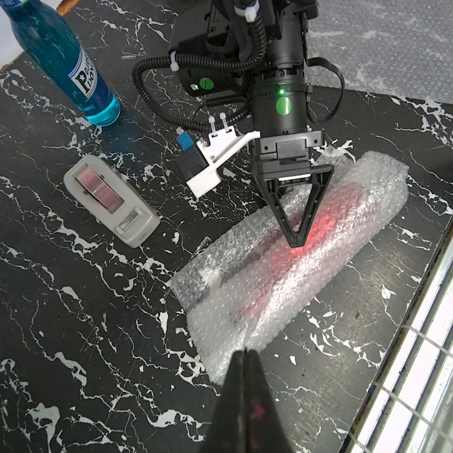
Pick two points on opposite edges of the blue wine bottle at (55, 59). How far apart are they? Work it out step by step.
Physical span ≈ 5.0 cm
Endpoints: (42, 69), (80, 43)
Span in pixels = √((80 − 42)² + (69 − 43)²) = 46 px
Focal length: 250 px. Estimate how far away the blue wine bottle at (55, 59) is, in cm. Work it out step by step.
Depth = focal length × physical span / span in pixels = 250 × 5.0 / 46 = 27.2 cm
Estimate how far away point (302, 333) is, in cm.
31.1
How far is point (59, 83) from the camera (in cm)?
31.1
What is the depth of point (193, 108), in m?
0.398
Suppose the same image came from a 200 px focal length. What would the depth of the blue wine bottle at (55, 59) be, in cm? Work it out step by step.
Depth = focal length × physical span / span in pixels = 200 × 5.0 / 46 = 21.7 cm
